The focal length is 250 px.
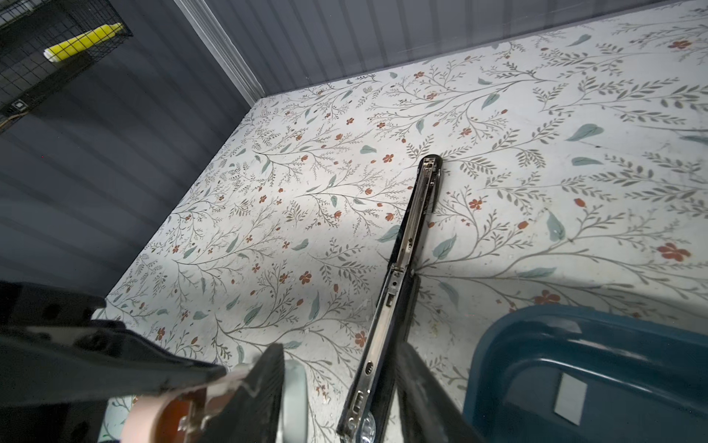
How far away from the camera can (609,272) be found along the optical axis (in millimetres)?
195

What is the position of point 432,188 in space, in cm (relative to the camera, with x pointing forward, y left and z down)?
(28.0, -10.4, -2.9)

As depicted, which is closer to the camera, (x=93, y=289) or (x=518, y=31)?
(x=518, y=31)

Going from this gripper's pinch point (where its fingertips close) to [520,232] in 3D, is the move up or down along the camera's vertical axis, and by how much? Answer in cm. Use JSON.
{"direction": "up", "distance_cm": 3.5}

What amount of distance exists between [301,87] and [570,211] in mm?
680

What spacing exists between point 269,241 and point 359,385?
0.795 ft

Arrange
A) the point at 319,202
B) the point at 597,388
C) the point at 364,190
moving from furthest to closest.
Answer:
the point at 319,202 > the point at 364,190 > the point at 597,388

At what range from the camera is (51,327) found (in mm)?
111

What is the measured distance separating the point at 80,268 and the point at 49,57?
37.3cm

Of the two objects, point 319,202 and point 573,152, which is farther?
point 319,202

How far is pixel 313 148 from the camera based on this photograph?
478mm

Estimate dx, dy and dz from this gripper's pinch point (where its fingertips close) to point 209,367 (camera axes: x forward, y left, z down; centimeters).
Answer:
(0.3, 5.0, 0.5)

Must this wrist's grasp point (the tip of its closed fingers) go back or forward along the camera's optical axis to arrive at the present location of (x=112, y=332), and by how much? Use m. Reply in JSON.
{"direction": "forward", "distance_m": 0.031}

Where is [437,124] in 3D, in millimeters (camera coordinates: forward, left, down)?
(367, -143, -126)

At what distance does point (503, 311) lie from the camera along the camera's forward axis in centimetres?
21.1

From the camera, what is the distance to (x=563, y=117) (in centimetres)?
28.4

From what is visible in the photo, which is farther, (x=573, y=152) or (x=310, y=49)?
(x=310, y=49)

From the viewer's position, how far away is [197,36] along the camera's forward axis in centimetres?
65.4

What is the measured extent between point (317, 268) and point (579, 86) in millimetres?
380

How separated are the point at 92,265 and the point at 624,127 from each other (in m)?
0.88

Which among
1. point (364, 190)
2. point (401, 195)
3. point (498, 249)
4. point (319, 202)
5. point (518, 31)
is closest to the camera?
point (498, 249)

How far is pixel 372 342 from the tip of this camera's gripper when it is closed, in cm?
13.7

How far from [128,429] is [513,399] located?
222 mm

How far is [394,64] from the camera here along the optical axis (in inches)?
21.75

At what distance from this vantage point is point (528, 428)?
0.17 metres

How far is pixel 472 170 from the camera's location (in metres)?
0.30

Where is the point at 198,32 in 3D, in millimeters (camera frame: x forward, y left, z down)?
(651, 372, -449)
